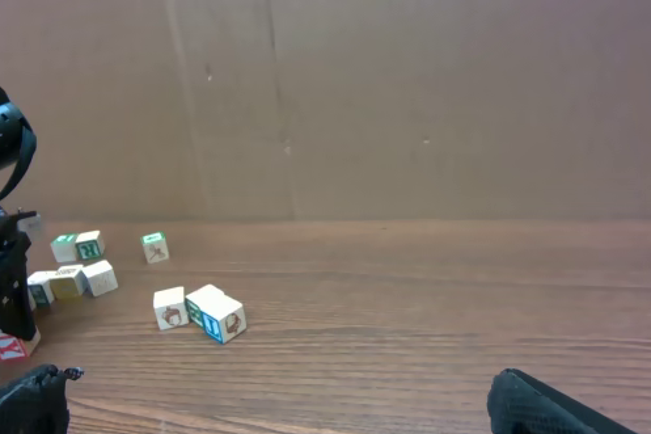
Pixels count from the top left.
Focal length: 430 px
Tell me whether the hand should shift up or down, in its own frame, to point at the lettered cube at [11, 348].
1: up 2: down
2: down

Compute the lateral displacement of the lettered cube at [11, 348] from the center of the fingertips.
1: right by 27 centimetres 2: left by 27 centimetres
2: left by 27 centimetres

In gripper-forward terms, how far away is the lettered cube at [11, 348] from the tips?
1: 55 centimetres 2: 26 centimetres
2: 26 centimetres

